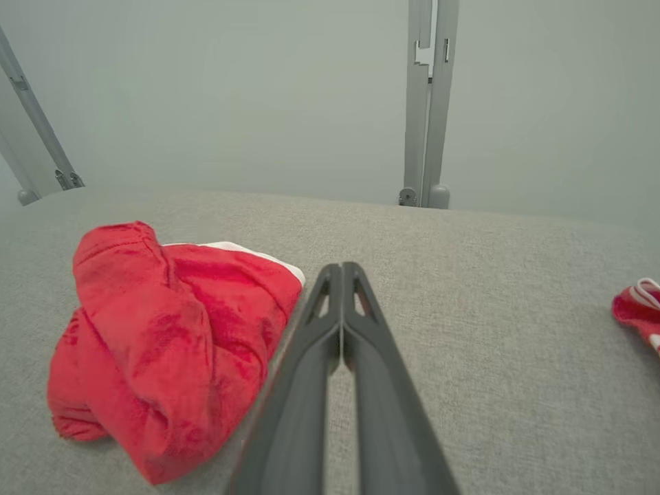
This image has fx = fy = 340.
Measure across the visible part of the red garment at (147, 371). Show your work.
Physical size ≈ 13.7 cm
Endpoints: (118, 443), (198, 245)
Size in the image = √((198 − 118)² + (443 − 245)²) = 214 px
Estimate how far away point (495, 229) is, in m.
0.34
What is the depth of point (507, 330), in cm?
23.1
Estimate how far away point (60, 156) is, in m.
0.97
